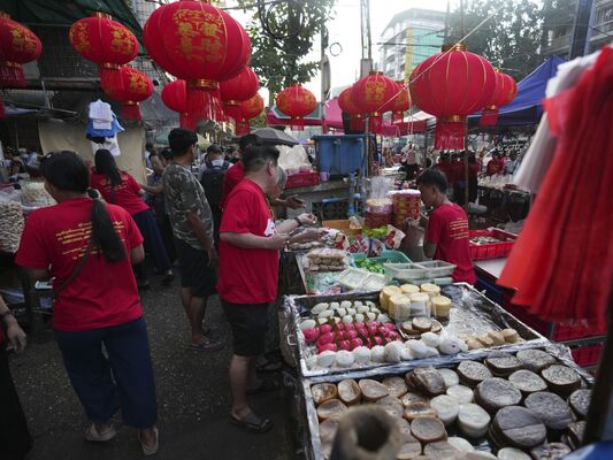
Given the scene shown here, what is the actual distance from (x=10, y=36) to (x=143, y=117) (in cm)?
460

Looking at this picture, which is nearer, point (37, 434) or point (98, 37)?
point (37, 434)

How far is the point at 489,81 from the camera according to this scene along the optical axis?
3.38 meters

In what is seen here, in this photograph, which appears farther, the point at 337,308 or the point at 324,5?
the point at 324,5

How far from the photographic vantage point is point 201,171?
6.22 metres

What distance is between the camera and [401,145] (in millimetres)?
38105

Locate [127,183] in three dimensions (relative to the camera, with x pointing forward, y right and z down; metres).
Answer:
(5.32, -2.81, -0.73)

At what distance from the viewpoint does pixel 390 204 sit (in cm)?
457

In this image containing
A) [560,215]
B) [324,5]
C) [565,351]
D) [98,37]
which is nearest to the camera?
[560,215]

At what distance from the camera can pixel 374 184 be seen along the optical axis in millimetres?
5045

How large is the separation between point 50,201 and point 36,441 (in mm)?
3376

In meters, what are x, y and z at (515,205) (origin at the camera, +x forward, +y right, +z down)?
(9.26, 5.71, -0.68)

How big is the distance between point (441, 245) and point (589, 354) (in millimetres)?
1729

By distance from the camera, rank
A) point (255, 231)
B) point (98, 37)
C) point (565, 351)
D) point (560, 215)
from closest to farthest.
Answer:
point (560, 215) < point (565, 351) < point (255, 231) < point (98, 37)

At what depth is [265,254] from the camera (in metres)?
2.73

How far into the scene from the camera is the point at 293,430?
9.75 ft

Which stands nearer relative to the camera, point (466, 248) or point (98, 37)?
point (466, 248)

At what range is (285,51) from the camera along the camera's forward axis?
22.7ft

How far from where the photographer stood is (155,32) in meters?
2.91

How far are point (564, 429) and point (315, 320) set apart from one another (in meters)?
1.55

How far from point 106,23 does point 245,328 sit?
421 centimetres

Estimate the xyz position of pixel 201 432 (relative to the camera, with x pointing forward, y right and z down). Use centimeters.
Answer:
(296, -91, 177)

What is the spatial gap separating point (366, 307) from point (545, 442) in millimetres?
1378
